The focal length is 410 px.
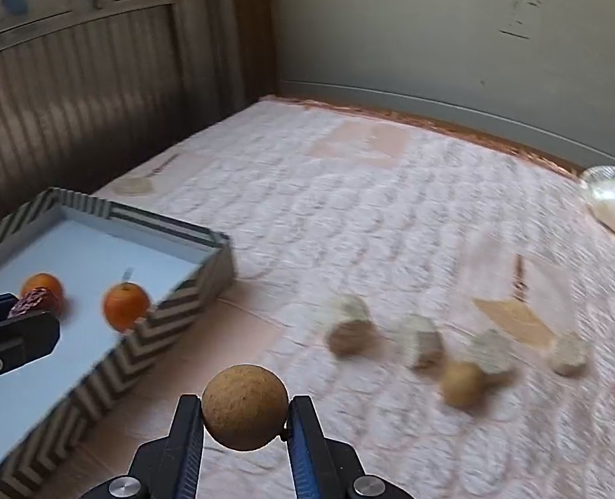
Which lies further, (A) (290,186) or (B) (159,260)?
(A) (290,186)

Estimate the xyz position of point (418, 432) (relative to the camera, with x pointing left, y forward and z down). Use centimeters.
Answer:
(-6.2, 19.6, 9.4)

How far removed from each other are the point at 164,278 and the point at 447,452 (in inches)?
8.84

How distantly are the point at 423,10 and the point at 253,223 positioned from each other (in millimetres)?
564

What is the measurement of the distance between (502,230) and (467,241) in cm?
5.0

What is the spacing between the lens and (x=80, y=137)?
49.6cm

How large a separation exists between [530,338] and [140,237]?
310mm

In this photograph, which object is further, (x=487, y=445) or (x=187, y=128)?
(x=187, y=128)

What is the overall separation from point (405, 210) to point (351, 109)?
0.991 ft

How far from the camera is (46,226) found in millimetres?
351

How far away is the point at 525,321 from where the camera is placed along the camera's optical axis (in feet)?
0.862

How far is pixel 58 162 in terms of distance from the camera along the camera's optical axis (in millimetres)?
473

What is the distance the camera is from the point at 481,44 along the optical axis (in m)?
0.616

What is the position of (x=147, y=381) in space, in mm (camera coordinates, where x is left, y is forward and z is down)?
(92, 216, 77)

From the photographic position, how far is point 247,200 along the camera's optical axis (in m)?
0.385

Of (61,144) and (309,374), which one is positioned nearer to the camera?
(309,374)

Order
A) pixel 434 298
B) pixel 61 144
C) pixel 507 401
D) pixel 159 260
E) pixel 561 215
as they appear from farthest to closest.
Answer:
pixel 61 144
pixel 561 215
pixel 159 260
pixel 434 298
pixel 507 401

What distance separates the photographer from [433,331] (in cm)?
22.3

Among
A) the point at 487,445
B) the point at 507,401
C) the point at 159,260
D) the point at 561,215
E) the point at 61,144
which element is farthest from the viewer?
the point at 61,144

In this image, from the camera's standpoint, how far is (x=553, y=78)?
1.909ft

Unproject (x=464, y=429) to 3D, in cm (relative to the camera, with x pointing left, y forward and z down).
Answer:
(-9.0, 19.7, 9.4)

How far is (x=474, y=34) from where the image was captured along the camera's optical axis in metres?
0.612
